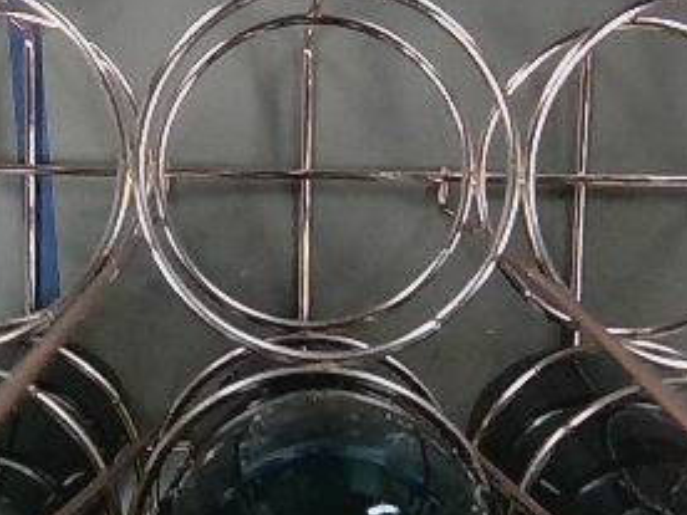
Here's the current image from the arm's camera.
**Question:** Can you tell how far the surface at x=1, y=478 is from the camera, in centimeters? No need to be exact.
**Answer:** It's 23 cm away.

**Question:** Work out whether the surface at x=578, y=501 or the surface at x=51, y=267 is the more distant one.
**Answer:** It's the surface at x=51, y=267.

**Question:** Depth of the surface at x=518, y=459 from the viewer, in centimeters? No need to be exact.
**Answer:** Maybe 30 cm.

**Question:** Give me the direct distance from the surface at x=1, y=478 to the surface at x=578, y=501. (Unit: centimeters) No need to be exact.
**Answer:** Just about 13 cm.

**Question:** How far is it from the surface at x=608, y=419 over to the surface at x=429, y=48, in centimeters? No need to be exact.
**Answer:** Around 14 cm, point to point.

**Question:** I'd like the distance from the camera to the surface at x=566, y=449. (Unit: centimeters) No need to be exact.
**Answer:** Roughly 28 cm.

